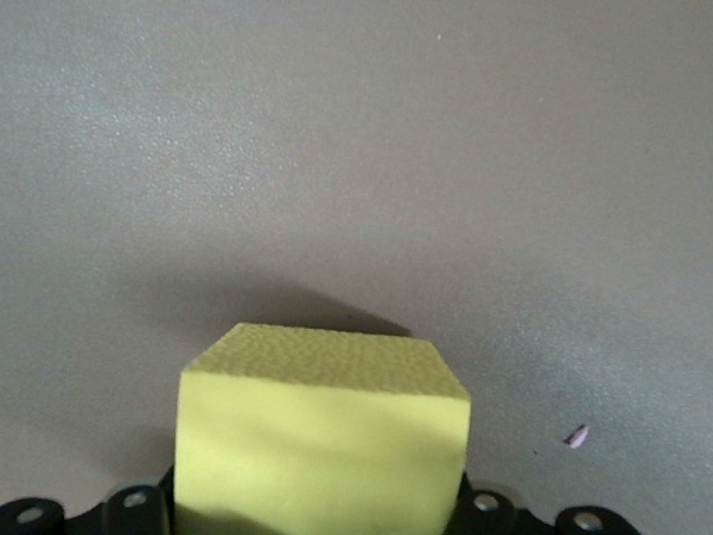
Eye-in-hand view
- farther object (the surface at (x=248, y=486) | the surface at (x=255, y=209)): The surface at (x=255, y=209)
- farther object (the yellow cube at (x=320, y=459) | the surface at (x=527, y=98)): The surface at (x=527, y=98)
- farther object (the surface at (x=514, y=252) | the surface at (x=435, y=527)): The surface at (x=514, y=252)
- farther object (the surface at (x=131, y=25) | the surface at (x=361, y=518)): The surface at (x=131, y=25)
- measured distance the surface at (x=435, y=527) to the yellow cube at (x=320, y=459): 1.1 inches
- line length the surface at (x=361, y=518) to the surface at (x=255, y=209): 3.8 inches
